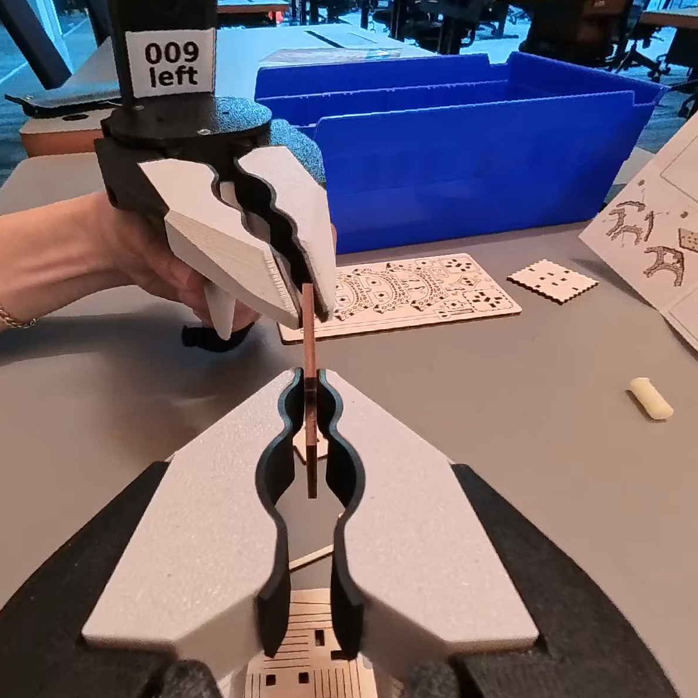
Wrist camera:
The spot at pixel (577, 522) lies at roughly 20.8 cm from the camera.
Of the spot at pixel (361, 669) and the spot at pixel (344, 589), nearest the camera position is the spot at pixel (344, 589).
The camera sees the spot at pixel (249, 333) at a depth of 31.5 cm.
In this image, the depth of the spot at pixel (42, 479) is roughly 21.0 cm.
